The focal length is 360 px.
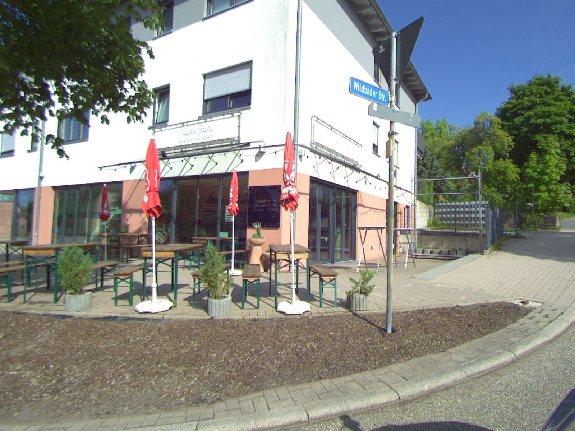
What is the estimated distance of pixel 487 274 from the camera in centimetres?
721

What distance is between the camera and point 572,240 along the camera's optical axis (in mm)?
13274

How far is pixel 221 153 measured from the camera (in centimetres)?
985

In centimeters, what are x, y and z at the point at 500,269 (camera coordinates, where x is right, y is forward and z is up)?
(478, 790, -117)

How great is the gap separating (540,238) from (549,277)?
27.7ft

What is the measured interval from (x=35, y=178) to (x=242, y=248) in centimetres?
1159

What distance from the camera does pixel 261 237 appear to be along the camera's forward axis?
28.0 ft

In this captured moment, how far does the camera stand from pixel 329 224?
11272 mm

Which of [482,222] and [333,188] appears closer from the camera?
[333,188]

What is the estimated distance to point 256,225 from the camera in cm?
871

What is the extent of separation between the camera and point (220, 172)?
32.8 feet

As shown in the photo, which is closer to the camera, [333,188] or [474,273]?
[474,273]

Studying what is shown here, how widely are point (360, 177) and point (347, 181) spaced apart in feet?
4.03

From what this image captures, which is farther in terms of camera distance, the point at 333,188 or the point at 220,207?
the point at 333,188

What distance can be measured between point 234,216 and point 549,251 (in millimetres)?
9684

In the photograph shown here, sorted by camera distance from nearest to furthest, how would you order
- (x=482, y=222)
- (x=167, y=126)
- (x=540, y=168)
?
(x=167, y=126) → (x=482, y=222) → (x=540, y=168)

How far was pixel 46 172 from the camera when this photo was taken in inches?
601

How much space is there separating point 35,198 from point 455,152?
26.0 metres

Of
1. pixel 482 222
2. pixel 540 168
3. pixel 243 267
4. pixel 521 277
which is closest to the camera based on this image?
pixel 521 277

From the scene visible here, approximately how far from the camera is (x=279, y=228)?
28.5 ft

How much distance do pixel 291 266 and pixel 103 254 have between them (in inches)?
274

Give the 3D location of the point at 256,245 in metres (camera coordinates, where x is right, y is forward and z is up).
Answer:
(-0.73, 8.50, -0.69)

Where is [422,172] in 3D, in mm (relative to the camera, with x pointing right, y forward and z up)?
(9100, 23840, 2801)
